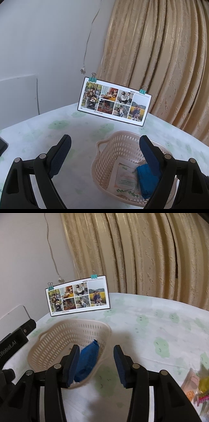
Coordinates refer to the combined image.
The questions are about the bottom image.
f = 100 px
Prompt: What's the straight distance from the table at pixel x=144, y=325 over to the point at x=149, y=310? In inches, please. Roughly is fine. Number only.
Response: 4

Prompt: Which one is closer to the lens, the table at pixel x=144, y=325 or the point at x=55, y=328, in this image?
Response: point at x=55, y=328

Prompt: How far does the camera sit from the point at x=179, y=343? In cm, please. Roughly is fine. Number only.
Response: 21

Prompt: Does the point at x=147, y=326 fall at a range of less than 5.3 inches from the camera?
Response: No.

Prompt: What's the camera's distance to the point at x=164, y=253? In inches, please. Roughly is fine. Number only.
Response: 21

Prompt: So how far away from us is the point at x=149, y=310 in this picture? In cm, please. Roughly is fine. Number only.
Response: 37

